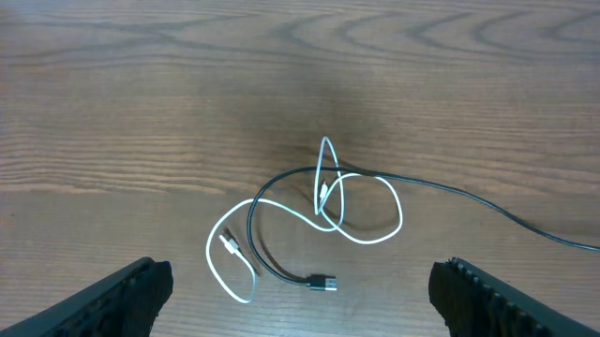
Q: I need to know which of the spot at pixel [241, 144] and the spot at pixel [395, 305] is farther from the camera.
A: The spot at pixel [241, 144]
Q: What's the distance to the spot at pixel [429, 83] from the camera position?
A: About 0.427 m
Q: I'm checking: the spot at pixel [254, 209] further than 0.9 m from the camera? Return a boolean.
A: False
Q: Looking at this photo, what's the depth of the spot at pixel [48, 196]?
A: About 0.396 m
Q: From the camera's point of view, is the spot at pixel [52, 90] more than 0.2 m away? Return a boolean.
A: True
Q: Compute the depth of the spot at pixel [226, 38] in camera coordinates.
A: About 0.465 m
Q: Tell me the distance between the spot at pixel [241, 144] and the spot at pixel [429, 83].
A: About 0.276 m
